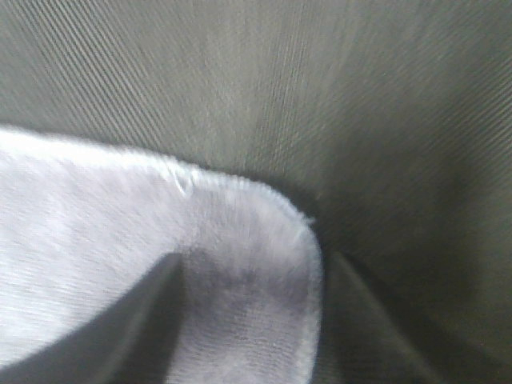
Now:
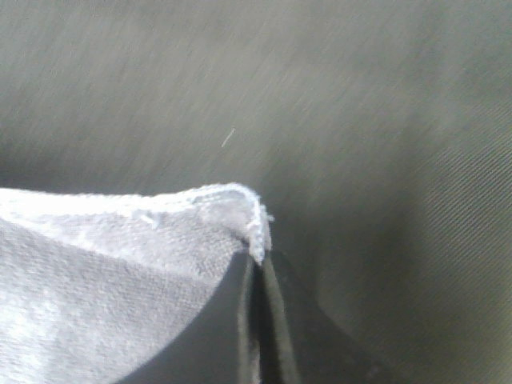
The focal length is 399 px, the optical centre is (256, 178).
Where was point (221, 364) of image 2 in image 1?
on the gripper
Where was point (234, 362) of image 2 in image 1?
on the gripper
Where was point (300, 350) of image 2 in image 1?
on the gripper
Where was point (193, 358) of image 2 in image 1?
on the gripper
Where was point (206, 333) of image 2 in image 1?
on the gripper
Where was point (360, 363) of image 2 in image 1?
on the gripper
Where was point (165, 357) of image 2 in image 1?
on the gripper
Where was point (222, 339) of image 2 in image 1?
on the gripper
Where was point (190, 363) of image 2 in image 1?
on the gripper
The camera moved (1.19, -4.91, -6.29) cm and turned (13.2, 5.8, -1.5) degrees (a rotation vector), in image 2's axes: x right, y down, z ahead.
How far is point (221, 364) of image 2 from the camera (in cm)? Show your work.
Match in image 1: it moves with the camera, so can't triangulate
Estimated depth ~ 6.5 cm
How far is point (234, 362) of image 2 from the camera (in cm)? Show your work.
Match in image 1: it moves with the camera, so can't triangulate
Estimated depth ~ 6.5 cm
